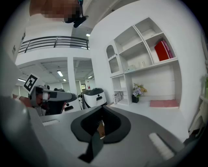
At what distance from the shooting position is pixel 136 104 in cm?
71.6

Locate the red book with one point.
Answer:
(161, 50)

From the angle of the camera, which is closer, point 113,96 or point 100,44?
point 113,96

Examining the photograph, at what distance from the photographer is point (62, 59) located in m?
1.52

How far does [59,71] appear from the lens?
2.27 m

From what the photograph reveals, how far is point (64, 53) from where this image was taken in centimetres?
142.8

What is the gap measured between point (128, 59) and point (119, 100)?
877mm

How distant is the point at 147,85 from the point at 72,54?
2486 millimetres

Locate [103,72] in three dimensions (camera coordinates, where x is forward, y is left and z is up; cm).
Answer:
(154.2, 1.3, 30.9)

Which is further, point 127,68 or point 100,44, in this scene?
point 100,44

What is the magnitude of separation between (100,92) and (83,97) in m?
0.49

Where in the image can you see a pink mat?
[164,103]

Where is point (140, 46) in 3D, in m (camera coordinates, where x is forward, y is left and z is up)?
(0.539, -0.558, 0.540)

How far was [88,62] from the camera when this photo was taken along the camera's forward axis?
8.679 ft

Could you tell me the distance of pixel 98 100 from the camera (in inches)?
48.04

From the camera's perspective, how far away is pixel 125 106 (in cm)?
76.8

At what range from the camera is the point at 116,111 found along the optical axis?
0.08 m

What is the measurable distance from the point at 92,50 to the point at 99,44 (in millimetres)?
517
